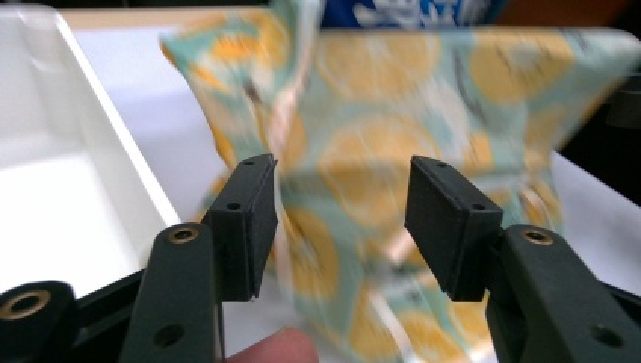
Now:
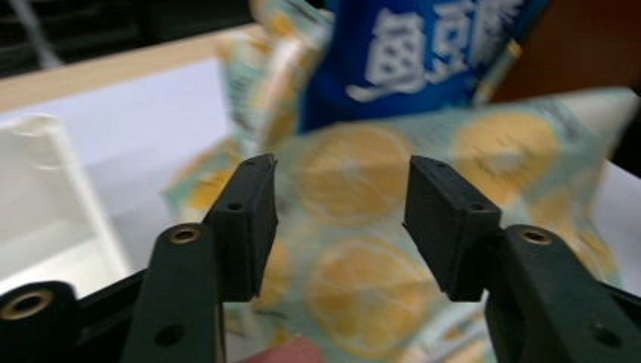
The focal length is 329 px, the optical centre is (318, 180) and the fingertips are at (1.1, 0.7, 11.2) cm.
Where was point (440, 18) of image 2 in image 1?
out of view
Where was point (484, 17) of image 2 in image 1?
out of view
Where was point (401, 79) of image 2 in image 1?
[401, 11]
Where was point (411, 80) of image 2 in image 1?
[410, 16]
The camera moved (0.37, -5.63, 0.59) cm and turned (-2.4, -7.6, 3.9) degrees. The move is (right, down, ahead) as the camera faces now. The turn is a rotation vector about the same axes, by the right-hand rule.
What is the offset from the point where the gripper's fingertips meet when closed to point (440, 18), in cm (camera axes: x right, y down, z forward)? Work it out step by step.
In image 1: out of view, so can't triangulate
Estimated depth ≈ 15.2 cm
Right of the camera = (x - centre x) * depth / focal length = (440 - 318) * 15.2 / 329 = 5.6 cm
Down from the camera = (y - centre y) * depth / focal length = (18 - 180) * 15.2 / 329 = -7.5 cm
Offset = (right, down, depth) - fingertips = (5.6, -7.5, 15.2) - (1.1, 0.7, 11.2) = (4.5, -8.2, 4.0) cm
If I closed now, would that point be between the fingertips? no
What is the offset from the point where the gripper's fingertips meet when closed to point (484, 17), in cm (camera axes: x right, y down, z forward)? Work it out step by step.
In image 1: out of view, so can't triangulate
Estimated depth ≈ 17.3 cm
Right of the camera = (x - centre x) * depth / focal length = (484 - 318) * 17.3 / 329 = 8.7 cm
Down from the camera = (y - centre y) * depth / focal length = (17 - 180) * 17.3 / 329 = -8.6 cm
Offset = (right, down, depth) - fingertips = (8.7, -8.6, 17.3) - (1.1, 0.7, 11.2) = (7.6, -9.3, 6.1) cm
If I closed now, would that point be between the fingertips? no
